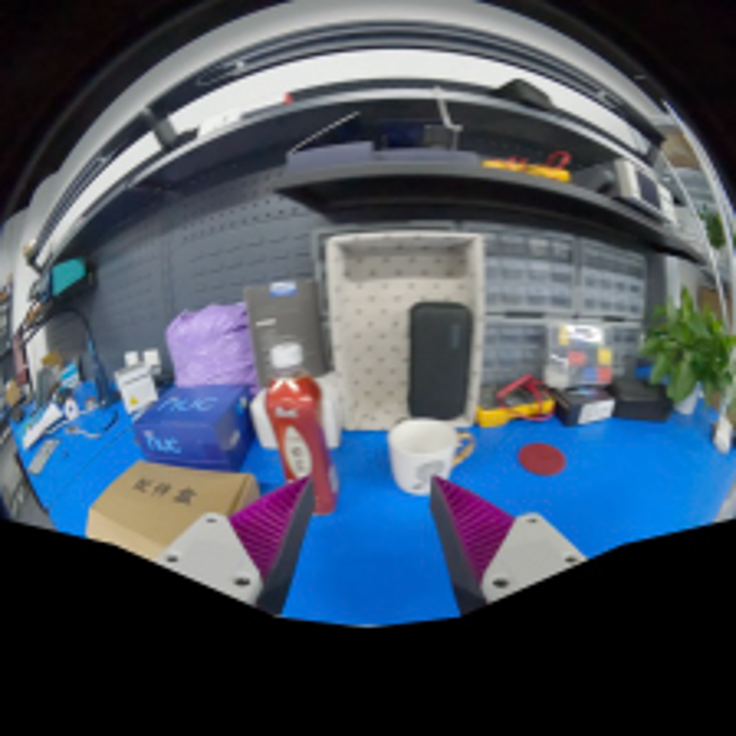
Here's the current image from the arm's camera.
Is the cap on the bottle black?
No, the cap is white.
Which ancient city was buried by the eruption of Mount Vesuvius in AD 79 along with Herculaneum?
Pompeii
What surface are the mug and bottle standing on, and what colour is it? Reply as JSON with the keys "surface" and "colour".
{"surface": "tabletop", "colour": "blue"}
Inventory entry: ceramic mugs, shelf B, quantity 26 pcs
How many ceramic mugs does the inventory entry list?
The entry lists 26 pcs of ceramic mugs.
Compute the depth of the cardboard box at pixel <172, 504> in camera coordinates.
26.5cm
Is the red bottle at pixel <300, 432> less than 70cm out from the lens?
yes
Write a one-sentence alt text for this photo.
A robot gripper faces a cluttered workbench with a bottle, a mug, boxes and a leafy plant.
